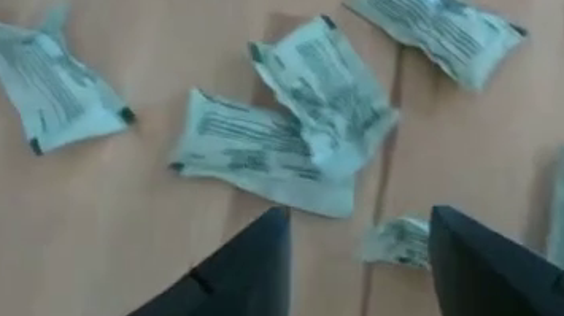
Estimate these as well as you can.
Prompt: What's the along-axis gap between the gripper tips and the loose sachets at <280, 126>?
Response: 55 mm.

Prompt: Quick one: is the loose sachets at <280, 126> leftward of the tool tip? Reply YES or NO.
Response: YES

